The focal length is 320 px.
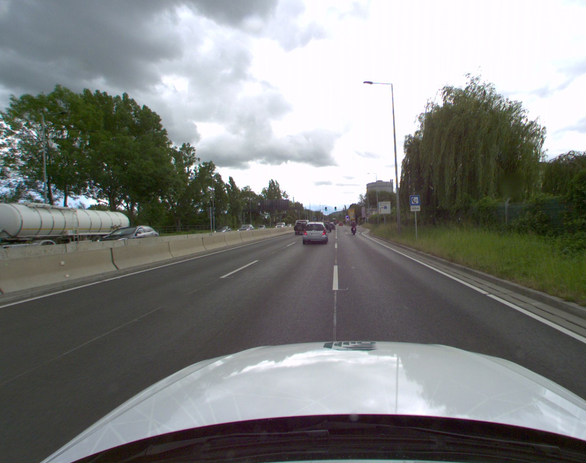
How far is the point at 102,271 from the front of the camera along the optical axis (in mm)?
10888

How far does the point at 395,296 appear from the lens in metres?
6.39

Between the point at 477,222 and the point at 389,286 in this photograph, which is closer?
the point at 389,286

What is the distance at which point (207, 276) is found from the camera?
397 inches

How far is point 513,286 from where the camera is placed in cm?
617

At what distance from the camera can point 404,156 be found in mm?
27207

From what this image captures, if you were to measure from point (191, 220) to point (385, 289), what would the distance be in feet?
246

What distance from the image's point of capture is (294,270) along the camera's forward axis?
10611 mm

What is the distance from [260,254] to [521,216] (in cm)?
1212

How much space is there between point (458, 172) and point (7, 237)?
2761 cm

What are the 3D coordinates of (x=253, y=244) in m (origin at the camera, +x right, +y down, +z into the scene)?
(-2.64, 0.90, 23.86)

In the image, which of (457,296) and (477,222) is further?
(477,222)

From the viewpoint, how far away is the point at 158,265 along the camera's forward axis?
1286cm

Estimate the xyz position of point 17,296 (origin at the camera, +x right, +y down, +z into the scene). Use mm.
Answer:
(-5663, 1323, 7849)

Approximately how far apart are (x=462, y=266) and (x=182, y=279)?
8.19m

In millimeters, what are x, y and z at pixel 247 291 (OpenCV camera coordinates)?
(-971, 1338, 7628)

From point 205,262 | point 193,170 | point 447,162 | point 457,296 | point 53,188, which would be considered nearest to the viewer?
point 457,296

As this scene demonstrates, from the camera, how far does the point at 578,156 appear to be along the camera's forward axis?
15.8 m

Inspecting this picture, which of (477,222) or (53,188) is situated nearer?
(477,222)

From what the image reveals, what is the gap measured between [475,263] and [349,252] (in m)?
7.47

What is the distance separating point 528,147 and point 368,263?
1830 cm

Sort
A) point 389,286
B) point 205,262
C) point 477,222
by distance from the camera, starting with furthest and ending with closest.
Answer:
1. point 477,222
2. point 205,262
3. point 389,286

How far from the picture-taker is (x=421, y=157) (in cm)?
2310
